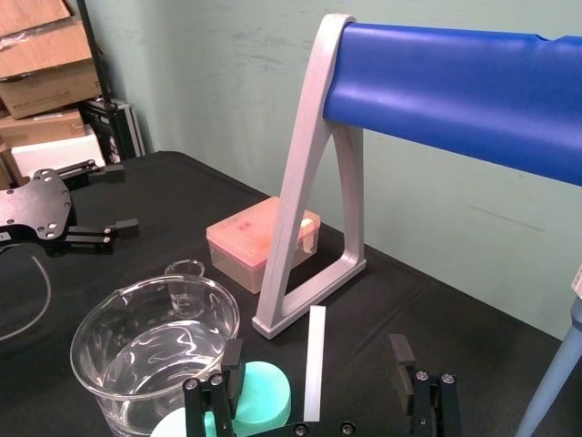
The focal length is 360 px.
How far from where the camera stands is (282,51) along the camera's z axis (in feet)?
2.70

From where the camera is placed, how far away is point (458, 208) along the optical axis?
65.7cm

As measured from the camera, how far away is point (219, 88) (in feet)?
3.46

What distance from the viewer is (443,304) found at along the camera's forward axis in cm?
39.0

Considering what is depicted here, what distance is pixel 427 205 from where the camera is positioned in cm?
70.1

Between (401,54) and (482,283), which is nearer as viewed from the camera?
(401,54)

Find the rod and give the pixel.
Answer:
[315, 363]

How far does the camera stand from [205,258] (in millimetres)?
458

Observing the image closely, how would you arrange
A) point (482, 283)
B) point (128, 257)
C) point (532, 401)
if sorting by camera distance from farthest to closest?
point (482, 283), point (128, 257), point (532, 401)

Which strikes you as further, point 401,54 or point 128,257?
point 128,257

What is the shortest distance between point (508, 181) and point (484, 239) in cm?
11.8

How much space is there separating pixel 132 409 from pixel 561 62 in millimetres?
276

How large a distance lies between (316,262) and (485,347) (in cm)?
20.4

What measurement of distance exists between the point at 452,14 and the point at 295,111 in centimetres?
40.9

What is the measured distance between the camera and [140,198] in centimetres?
59.3

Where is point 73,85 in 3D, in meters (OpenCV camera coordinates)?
(-0.921, -0.579, 1.477)

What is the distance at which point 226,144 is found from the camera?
1.15 meters

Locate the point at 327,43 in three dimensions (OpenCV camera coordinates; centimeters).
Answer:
(2.4, -13.0, 25.5)
